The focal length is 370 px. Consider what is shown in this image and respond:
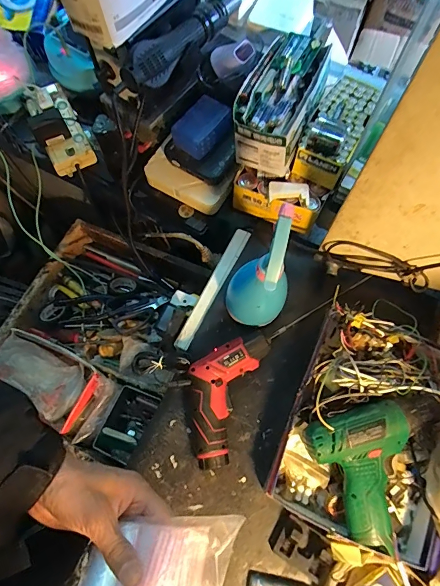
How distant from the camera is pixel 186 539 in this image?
0.32 metres

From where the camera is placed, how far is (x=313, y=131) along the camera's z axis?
0.51 meters

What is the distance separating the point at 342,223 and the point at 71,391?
1.717 feet

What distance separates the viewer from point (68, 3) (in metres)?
0.45

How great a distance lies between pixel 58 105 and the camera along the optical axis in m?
0.66

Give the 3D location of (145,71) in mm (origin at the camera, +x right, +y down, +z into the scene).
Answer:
(-96, -285, 478)

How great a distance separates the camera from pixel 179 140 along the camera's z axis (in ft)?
1.91

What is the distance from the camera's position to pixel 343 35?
1642 mm

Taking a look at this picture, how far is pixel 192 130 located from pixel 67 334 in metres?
0.44

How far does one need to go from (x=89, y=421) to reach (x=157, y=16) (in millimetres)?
616

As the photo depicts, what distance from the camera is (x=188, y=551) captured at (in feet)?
1.03

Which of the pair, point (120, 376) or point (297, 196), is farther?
point (120, 376)

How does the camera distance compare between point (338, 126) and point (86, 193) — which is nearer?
point (338, 126)

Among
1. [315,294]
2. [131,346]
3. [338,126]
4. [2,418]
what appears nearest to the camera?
[2,418]

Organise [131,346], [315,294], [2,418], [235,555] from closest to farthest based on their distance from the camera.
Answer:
[2,418] < [235,555] < [315,294] < [131,346]

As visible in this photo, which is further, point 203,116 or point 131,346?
point 131,346

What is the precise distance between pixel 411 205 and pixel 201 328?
0.32 metres

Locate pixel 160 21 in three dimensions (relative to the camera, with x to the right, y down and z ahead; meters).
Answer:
(-0.082, -0.376, 0.514)

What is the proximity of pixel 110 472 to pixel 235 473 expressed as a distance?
7.77 inches

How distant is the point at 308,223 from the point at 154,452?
0.41m

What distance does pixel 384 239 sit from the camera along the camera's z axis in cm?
47.6

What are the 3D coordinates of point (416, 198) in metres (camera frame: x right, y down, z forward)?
(0.204, -0.098, 0.387)

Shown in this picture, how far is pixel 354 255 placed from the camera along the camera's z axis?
533 mm
